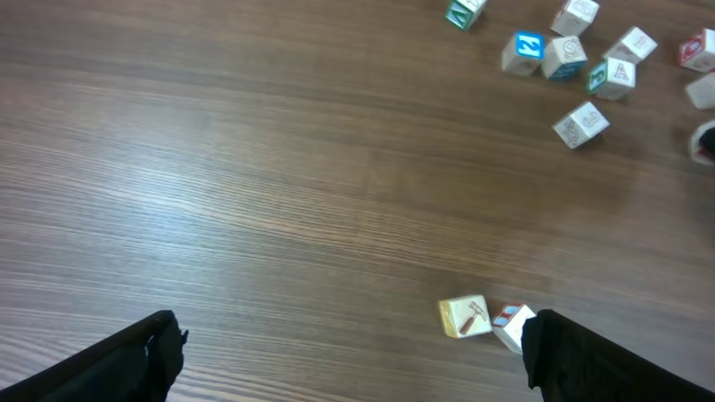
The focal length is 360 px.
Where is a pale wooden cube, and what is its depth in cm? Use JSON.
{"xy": [584, 123], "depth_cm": 35.4}
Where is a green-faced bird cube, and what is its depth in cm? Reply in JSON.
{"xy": [611, 77], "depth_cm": 37.1}
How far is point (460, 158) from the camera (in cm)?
36.6
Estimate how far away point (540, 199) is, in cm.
36.1
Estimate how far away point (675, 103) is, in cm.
40.7
